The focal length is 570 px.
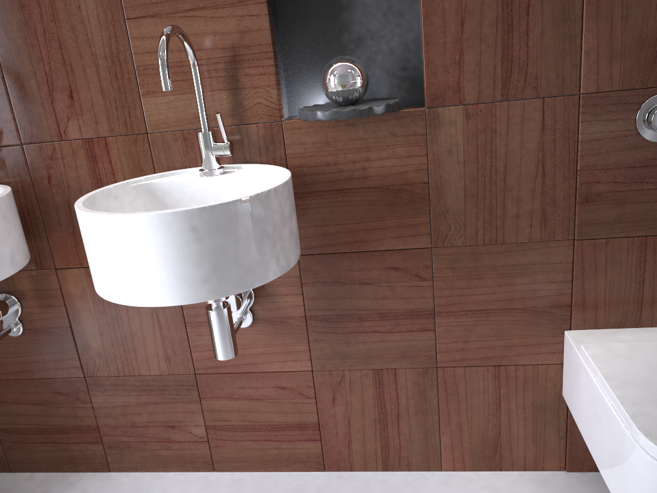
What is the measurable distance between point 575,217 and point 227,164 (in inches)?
31.2

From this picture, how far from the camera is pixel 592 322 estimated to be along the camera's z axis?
1332 millimetres

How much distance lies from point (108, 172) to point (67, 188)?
12 cm

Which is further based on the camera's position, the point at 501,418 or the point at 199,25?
the point at 501,418

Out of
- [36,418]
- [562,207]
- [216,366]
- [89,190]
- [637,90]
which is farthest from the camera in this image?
[36,418]

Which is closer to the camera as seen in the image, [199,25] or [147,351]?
[199,25]

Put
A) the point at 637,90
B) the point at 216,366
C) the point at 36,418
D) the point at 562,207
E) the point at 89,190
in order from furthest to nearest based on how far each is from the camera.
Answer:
the point at 36,418
the point at 216,366
the point at 89,190
the point at 562,207
the point at 637,90

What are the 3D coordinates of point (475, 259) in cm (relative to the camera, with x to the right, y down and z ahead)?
(34, 3, 132)

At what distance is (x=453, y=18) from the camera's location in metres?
1.16

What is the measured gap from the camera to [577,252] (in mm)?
1281

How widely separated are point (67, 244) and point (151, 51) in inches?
20.9

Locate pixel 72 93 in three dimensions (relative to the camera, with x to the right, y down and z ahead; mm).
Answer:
(-585, -349, 1299)

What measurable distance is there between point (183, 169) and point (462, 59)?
26.3 inches

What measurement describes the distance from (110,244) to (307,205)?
488 mm

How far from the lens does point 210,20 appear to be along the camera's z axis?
1.21m

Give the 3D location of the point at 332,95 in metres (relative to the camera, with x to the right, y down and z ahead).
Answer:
(0.01, -0.32, 1.19)

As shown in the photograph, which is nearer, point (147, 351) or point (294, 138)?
point (294, 138)

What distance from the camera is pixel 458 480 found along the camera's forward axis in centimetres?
149

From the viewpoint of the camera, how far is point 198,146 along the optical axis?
1244 mm

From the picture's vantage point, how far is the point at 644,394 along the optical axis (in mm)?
1043

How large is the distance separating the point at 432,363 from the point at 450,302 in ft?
0.56

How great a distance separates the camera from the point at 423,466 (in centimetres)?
152

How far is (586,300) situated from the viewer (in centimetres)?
132
